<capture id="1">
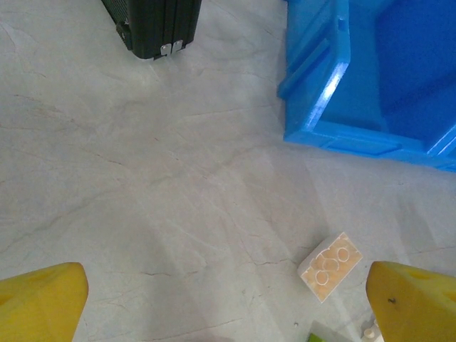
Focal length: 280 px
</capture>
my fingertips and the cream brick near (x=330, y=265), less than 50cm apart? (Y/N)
Y.
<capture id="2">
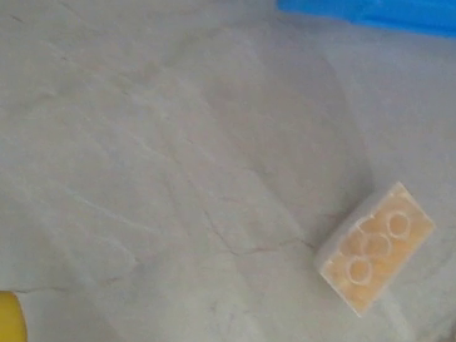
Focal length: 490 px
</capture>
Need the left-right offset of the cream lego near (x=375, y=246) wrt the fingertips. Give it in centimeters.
6.2cm right.
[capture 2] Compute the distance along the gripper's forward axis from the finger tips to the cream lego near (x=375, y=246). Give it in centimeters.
12.9cm.
